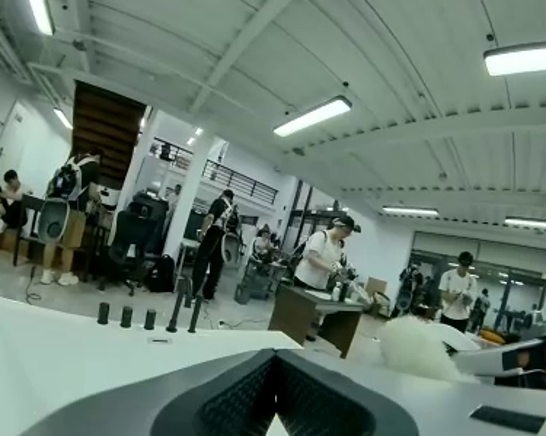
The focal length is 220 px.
the spot at pixel (187, 212) depth value: 11 ft.
further back: the spot at pixel (165, 225) or the spot at pixel (280, 183): The spot at pixel (280, 183).
camera range to the spot at pixel (339, 55): 6 ft.
the spot at pixel (123, 116) camera range: 11 ft.
the spot at pixel (310, 313) depth value: 5 ft.
the spot at pixel (339, 55) ↔ the spot at pixel (453, 144) distance: 6 ft.
the spot at pixel (453, 144) range from camera: 7 ft.
